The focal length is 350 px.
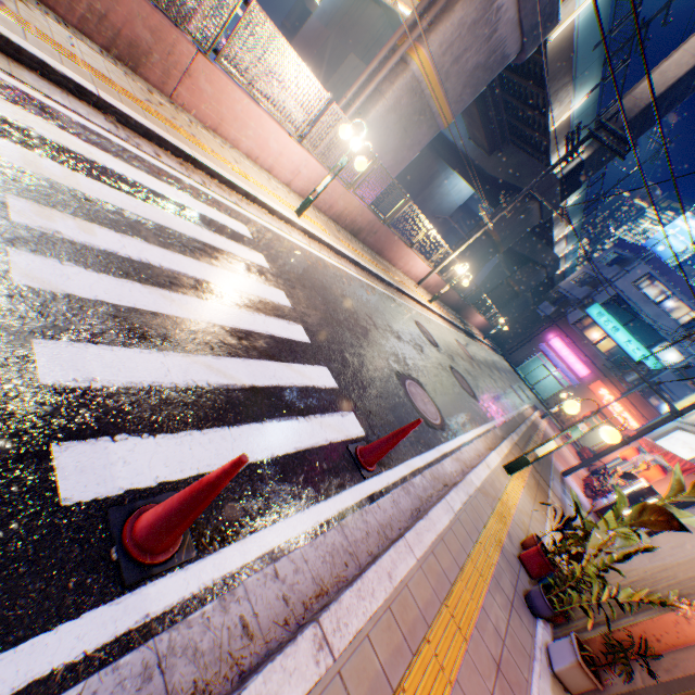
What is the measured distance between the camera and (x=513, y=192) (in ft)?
72.0

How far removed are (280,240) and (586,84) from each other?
17.8 meters

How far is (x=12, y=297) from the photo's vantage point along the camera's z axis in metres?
2.19

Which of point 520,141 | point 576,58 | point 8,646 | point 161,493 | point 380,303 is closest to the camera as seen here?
point 8,646

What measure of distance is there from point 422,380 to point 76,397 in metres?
6.81

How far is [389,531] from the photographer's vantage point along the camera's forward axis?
11.3 feet

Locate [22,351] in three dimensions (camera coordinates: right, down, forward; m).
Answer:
(-1.90, 0.02, 2.03)

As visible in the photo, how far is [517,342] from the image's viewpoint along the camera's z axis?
36.8m

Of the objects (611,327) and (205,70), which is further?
(611,327)

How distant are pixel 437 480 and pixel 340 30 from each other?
103 ft

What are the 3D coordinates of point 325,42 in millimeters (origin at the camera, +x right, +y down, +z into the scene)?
(-1621, -22174, 25297)

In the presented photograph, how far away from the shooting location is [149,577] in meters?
1.76

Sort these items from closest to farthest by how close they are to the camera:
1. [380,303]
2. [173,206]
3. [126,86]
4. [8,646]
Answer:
[8,646] → [173,206] → [126,86] → [380,303]

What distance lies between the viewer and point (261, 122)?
7676 millimetres

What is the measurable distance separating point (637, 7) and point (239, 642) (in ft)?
72.2

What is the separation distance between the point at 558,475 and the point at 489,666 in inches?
454

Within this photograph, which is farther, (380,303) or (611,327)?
(611,327)

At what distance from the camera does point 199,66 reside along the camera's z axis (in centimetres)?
636

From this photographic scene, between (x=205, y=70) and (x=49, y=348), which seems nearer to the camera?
(x=49, y=348)

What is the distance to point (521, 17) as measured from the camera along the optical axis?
34.4ft

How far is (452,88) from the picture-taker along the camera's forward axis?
11.4 m

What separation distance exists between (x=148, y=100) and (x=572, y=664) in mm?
9446

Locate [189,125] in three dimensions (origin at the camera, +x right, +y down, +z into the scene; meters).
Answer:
(-2.98, -4.19, 6.56)
